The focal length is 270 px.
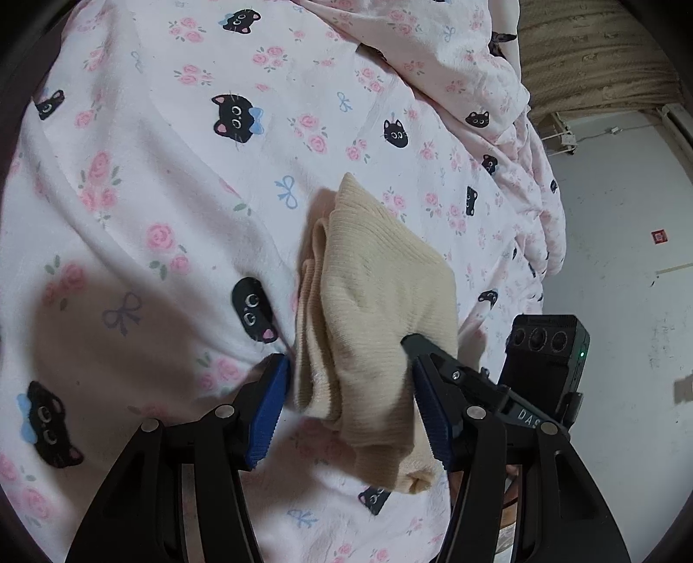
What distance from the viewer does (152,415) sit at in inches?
2.58

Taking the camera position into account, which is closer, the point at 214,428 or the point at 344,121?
the point at 214,428

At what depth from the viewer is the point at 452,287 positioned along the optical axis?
0.549 feet

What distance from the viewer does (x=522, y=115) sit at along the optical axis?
1.018ft

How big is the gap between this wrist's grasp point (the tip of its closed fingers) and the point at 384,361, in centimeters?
2.8

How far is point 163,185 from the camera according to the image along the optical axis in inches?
3.02

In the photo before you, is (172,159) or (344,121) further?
(344,121)

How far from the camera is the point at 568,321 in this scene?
0.518ft

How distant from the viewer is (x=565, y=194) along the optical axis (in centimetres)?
128.4

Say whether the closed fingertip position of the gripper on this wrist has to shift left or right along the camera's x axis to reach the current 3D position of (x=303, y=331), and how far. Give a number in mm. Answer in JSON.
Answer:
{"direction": "left", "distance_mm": 19}

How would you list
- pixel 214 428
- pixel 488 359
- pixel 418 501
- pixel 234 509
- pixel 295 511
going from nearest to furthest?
pixel 234 509 < pixel 214 428 < pixel 295 511 < pixel 418 501 < pixel 488 359

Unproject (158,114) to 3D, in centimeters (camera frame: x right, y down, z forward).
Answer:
(-7.9, -7.5, 7.1)

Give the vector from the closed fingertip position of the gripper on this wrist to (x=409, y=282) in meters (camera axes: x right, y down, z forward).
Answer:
(0.034, -0.040, 0.011)

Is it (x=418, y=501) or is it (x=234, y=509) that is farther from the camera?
(x=418, y=501)

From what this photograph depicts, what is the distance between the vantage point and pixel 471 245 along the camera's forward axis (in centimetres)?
27.2

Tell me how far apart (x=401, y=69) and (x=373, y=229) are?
0.194 meters

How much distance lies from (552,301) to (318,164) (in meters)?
1.633

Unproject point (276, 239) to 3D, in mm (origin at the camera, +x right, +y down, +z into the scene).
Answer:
(-34, -26, 123)

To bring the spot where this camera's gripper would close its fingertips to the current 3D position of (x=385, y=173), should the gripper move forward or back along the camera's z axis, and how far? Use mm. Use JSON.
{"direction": "forward", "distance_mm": 57}

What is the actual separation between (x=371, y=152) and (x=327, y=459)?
0.654 ft

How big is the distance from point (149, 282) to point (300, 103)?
0.479 ft

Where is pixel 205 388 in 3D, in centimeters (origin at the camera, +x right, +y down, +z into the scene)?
(-5.1, 3.4, 8.2)

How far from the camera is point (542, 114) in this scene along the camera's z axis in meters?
1.242

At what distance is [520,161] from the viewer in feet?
1.288

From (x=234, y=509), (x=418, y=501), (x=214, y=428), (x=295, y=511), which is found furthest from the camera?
(x=418, y=501)

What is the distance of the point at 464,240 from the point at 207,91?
26.1cm

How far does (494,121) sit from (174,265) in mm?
345
